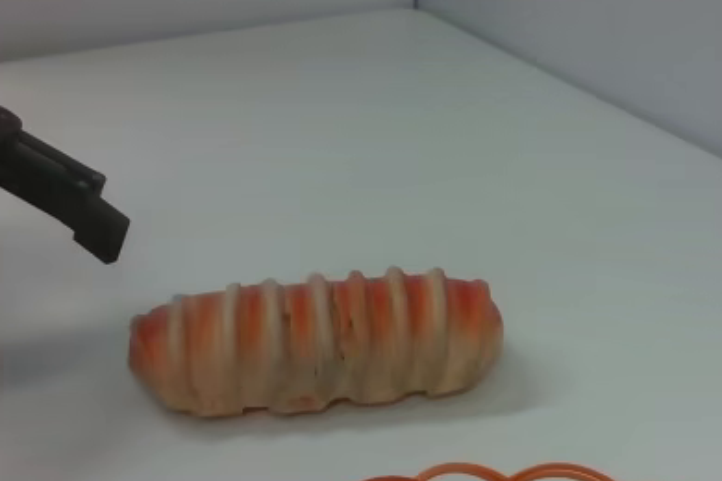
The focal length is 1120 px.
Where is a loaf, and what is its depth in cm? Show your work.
Pixel: (367, 341)
Opposite edges: (130, 363), (500, 323)
Size in the image = √((500 − 130)² + (363 − 323)²) = 372 px
True size ≈ 14.4 cm
Depth = focal length × true size / size in the image = 1120 × 14.4 / 372 = 43.4 cm
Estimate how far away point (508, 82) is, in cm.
79.7
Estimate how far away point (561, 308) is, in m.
0.507
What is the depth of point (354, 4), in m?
0.954
